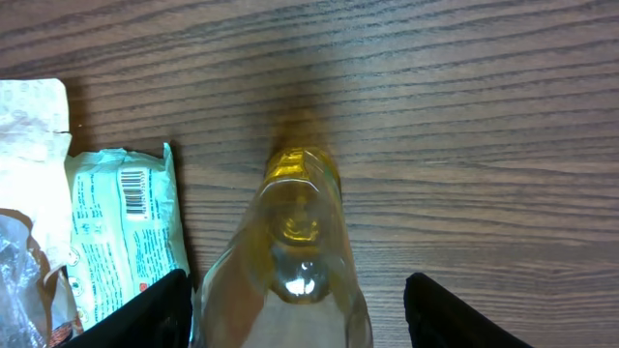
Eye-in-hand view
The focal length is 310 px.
- distance the spot at (422,214) to the teal packet at (121,232) (centimeters): 17.8
- camera depth of the spot at (422,214) (centimeters): 19.5
- the teal packet at (121,232) depth estimate (centimeters): 17.7
- distance from camera to the spot at (24,94) (centimeters): 16.7
- the spot at (365,233) → the spot at (191,92) length (centimeters): 13.4
- the spot at (334,81) camera range (centimeters): 17.5
- the spot at (540,124) camera distance (centimeters): 17.8
- distance the spot at (606,88) to the spot at (540,124) (centimeters): 3.8
